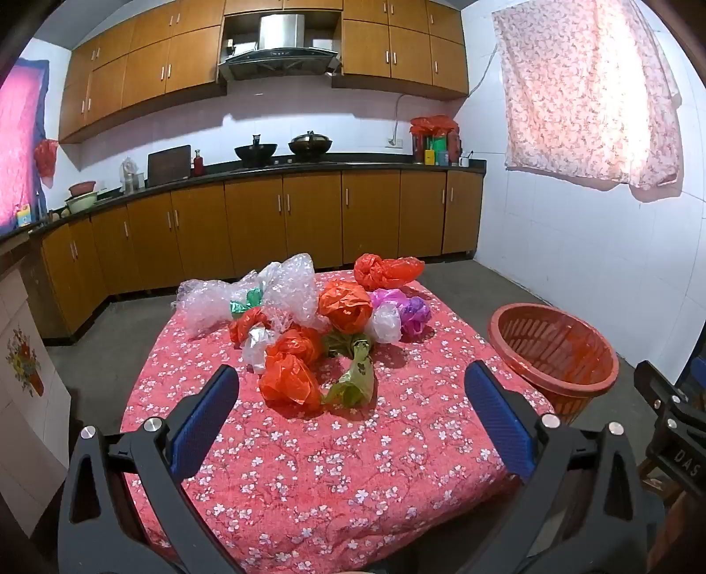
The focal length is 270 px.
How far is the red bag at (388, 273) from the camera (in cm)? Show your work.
True size: about 13.6 cm
Opposite edges: (354, 271), (418, 276)
Apparent size = sqrt((418 - 354)^2 + (276 - 271)^2) = 64 px
Distance from the camera = focal length * true size / apparent size = 270 * 13.6 / 64 = 57.4 cm
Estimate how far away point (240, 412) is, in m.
0.278
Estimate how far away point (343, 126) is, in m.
2.013
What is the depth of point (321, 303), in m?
0.368
